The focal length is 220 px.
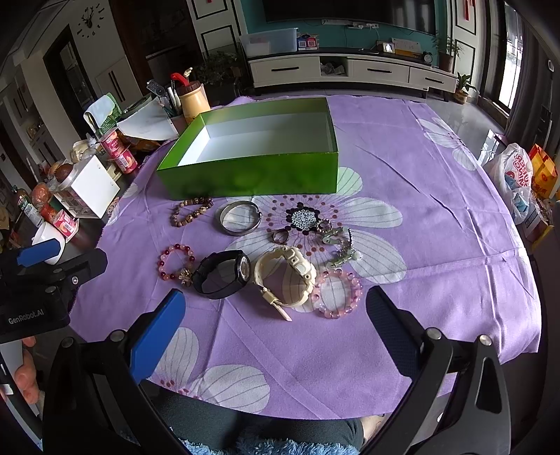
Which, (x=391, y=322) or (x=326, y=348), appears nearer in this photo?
(x=391, y=322)

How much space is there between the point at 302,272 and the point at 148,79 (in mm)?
2988

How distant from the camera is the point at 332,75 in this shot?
1509 mm

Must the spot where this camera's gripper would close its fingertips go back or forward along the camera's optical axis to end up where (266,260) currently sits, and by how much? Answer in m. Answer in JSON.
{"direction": "forward", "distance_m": 0.109}

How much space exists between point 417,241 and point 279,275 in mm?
184

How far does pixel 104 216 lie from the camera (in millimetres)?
386

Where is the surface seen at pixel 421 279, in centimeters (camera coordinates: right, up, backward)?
(17.1, -6.2, -20.8)

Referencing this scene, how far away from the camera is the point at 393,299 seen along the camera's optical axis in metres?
0.20

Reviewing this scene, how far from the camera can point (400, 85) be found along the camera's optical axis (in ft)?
4.67

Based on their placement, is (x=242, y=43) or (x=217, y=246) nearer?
(x=217, y=246)

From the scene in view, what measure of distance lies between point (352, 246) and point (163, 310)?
222 millimetres

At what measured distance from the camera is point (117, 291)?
261mm

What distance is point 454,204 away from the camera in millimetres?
258

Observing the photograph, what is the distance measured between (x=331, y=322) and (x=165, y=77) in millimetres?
3619

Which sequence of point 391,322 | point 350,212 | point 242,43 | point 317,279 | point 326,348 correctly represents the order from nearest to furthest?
point 391,322, point 326,348, point 317,279, point 350,212, point 242,43

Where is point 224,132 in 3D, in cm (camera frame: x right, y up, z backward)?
(-12.1, 21.8, -45.3)

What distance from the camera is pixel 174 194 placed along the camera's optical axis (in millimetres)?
339

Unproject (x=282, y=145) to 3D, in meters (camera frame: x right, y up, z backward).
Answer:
(0.011, 0.158, -0.396)

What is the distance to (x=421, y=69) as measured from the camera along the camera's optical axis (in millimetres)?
1221

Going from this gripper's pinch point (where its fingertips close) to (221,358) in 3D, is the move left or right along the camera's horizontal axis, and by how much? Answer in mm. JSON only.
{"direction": "left", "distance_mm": 60}

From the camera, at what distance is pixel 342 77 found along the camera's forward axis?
1495mm

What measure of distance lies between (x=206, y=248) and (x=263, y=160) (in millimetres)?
140

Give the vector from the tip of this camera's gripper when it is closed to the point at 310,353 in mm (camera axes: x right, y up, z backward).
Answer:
(33, -90, -59)

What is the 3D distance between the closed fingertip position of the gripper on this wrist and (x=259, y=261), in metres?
0.11

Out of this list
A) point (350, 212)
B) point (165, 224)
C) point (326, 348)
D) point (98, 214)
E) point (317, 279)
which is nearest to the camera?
point (326, 348)

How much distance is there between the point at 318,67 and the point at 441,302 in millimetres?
1933

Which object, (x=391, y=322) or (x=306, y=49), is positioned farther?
(x=306, y=49)
